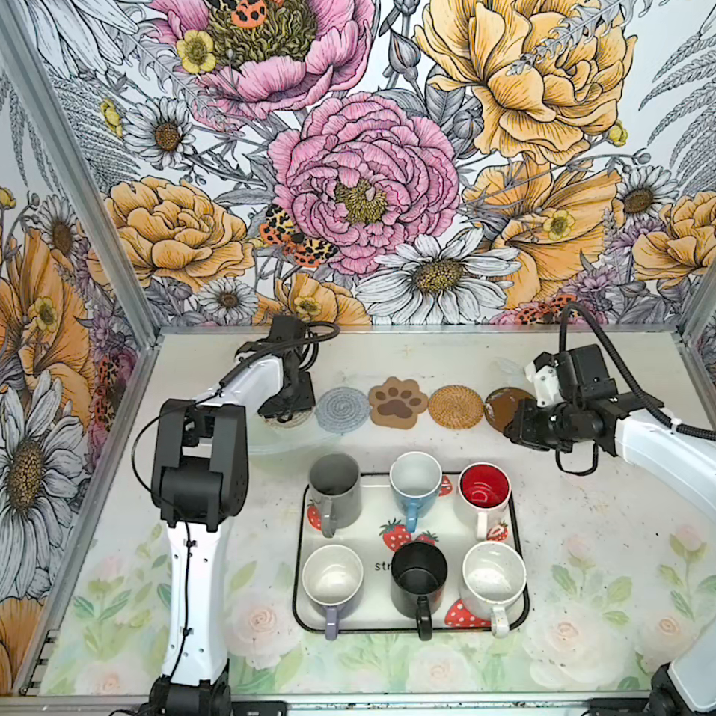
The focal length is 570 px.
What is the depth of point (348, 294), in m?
1.223
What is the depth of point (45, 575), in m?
0.913
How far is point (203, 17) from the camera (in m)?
0.830
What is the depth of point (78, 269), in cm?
102.0
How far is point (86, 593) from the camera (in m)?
0.873
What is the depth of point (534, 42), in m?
0.862
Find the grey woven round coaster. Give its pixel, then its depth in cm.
(340, 410), 110.0 cm
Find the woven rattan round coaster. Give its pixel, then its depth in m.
(458, 408), 1.111 m
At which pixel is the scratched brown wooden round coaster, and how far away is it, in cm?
(501, 403), 112.0 cm
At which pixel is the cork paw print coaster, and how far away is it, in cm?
(393, 403), 111.7 cm
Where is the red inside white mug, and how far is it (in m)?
(486, 488), 0.958 m
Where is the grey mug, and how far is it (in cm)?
(334, 478), 88.6 cm
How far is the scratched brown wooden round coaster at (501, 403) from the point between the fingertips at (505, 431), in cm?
19.5
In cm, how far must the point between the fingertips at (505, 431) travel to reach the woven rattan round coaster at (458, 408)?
19.2
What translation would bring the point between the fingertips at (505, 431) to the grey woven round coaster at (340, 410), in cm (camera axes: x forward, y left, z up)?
16.9, 28.8, 2.6
